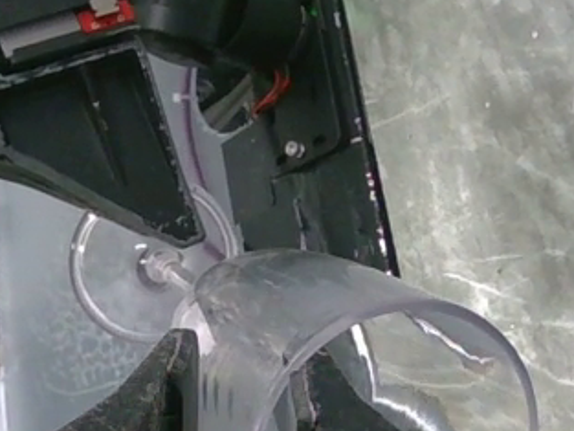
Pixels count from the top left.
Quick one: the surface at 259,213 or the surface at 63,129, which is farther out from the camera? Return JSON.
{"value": "surface at 259,213"}
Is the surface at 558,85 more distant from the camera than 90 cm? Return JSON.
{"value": false}
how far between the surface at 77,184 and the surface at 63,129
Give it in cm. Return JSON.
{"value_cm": 2.0}
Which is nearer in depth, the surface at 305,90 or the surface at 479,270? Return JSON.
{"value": "surface at 479,270"}
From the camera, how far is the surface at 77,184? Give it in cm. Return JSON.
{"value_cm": 28.9}
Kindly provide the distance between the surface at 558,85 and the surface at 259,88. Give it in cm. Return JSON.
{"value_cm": 21.6}
